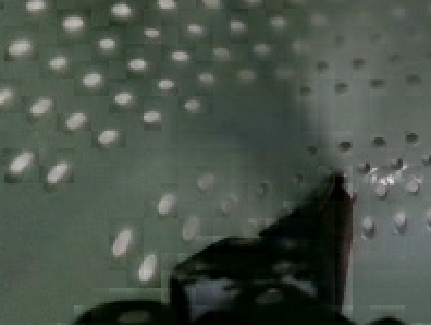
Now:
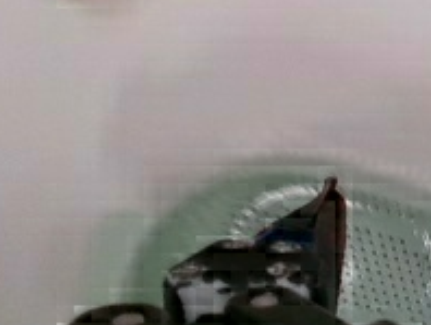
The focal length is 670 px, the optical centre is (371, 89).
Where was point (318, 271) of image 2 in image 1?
on the gripper
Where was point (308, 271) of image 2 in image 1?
on the gripper
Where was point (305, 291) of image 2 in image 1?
on the gripper
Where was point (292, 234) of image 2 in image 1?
on the gripper
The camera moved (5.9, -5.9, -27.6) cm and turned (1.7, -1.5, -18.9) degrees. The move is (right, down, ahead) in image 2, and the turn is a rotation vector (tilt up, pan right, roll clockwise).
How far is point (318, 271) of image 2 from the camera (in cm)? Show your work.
In image 1: it moves with the camera, so can't triangulate
Depth by eye ≈ 11.6 cm
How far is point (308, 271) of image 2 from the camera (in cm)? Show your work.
In image 1: it moves with the camera, so can't triangulate
Depth by eye ≈ 11.4 cm
